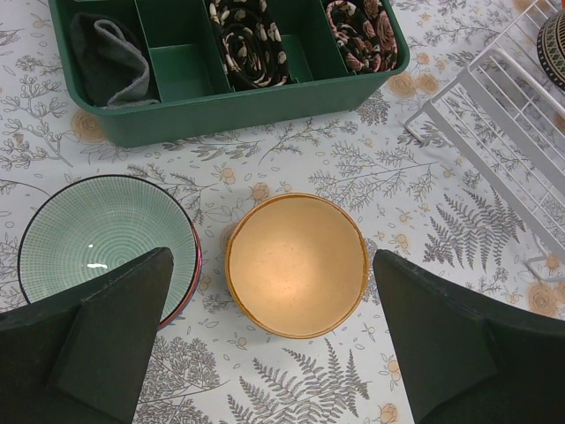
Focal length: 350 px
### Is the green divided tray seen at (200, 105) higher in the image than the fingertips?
yes

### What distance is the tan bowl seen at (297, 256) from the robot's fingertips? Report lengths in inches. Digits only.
6.7

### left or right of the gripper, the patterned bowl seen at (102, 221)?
left

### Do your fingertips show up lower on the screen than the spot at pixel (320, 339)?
no

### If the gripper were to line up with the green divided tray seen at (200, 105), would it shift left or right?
left

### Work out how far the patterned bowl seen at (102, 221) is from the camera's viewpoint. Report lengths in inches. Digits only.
10.3

